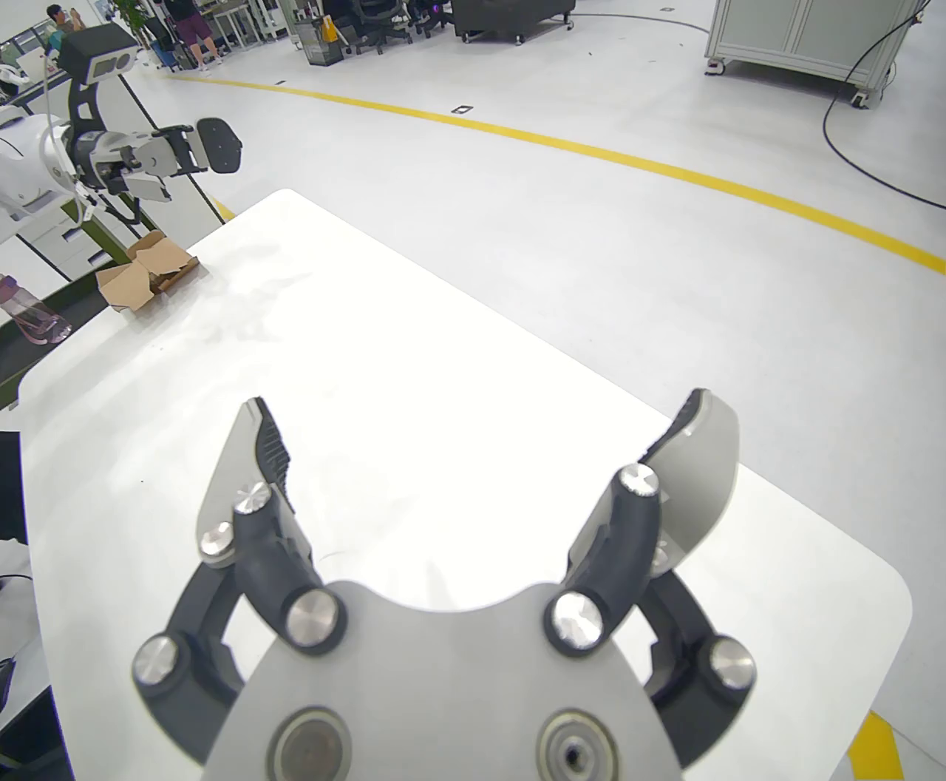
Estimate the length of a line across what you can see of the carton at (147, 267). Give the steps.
Real span ≈ 13.9 cm
Endpoints: (106, 300), (177, 245)
Apparent span = √((177 − 106)² + (300 − 245)²) = 90 px
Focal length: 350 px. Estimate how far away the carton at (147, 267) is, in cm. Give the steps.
Distance from the camera = focal length × real span ÷ apparent span = 350 × 13.9 ÷ 90 = 54.1 cm
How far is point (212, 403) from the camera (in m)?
0.42
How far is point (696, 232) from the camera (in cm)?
131.8
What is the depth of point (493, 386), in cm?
36.7
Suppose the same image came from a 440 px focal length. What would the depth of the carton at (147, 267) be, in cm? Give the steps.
Distance from the camera = focal length × real span ÷ apparent span = 440 × 13.9 ÷ 90 = 68.0 cm
